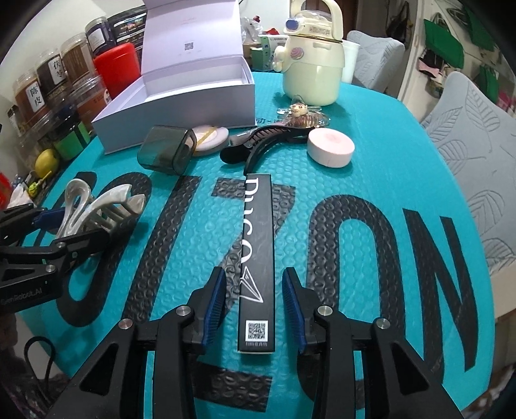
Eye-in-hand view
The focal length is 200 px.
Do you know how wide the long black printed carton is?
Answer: Around 18 millimetres, I'd say.
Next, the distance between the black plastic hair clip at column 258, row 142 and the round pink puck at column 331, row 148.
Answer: My estimate is 70 millimetres.
